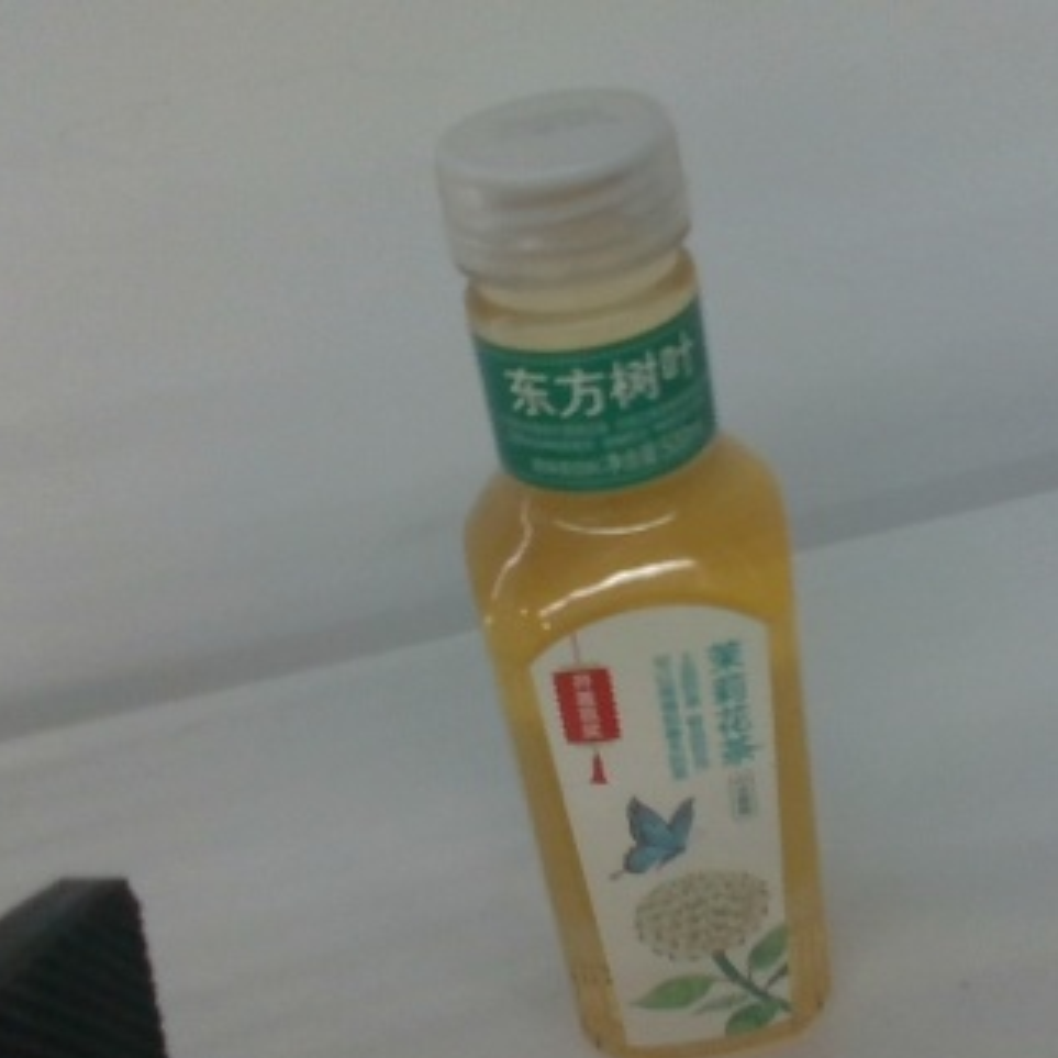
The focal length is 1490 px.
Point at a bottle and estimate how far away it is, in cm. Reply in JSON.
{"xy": [627, 545], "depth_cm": 26.1}
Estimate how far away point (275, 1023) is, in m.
0.368
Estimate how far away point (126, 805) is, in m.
0.442
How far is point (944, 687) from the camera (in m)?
0.436
